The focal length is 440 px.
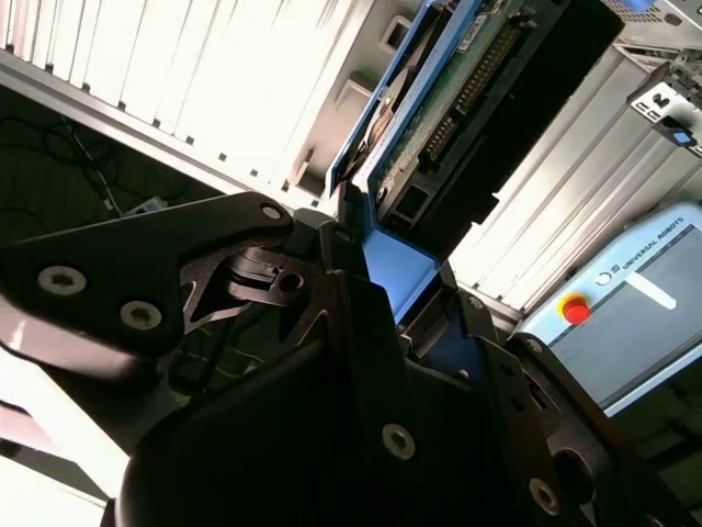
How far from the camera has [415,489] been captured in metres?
0.062

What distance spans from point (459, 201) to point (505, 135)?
0.072 feet

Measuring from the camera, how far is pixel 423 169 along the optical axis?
5.03 inches

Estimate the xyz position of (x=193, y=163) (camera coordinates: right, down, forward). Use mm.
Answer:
(-182, -115, 505)

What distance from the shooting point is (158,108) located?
0.476 meters

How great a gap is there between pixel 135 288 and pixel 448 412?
0.203ft

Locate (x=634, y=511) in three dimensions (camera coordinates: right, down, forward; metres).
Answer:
(0.055, 0.048, 0.083)

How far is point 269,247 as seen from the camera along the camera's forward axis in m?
0.107

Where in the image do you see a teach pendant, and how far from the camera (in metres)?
[635,295], 0.538 metres

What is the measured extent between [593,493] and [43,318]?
0.358 ft

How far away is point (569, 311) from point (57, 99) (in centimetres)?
64.1

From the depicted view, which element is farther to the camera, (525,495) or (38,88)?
(38,88)

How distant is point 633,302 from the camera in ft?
1.782

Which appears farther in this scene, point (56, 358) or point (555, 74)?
point (555, 74)

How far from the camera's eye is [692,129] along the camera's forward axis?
34.3cm

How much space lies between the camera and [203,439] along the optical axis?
2.37 inches

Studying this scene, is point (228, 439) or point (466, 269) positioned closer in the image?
point (228, 439)

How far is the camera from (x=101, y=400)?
0.212 feet
